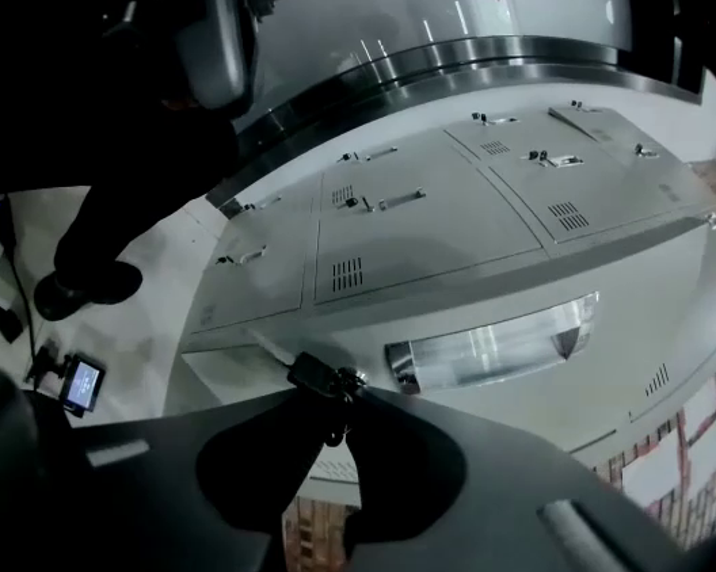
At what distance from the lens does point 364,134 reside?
66.9 cm

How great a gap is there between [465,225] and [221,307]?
617mm

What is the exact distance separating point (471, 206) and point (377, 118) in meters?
0.53

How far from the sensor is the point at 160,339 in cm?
43.2

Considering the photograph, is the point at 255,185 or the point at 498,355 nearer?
the point at 498,355

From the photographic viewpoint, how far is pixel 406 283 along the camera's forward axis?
13.42 inches

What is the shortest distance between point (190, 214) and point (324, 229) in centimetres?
60.9

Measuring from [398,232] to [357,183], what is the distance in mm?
265

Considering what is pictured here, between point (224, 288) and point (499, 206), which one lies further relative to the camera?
point (224, 288)

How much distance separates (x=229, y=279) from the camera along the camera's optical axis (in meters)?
0.55

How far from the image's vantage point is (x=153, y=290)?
45.3 centimetres

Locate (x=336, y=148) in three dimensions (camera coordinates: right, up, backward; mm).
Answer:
(-72, 525, -698)

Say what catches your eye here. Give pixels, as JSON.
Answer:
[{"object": "small black lock latch", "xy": [319, 376]}]

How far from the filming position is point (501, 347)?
241 mm

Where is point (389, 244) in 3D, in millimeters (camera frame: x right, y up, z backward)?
(63, 81, -399)

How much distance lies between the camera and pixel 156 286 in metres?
0.46

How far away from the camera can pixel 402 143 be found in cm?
64.2

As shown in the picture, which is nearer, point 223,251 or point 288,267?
point 288,267
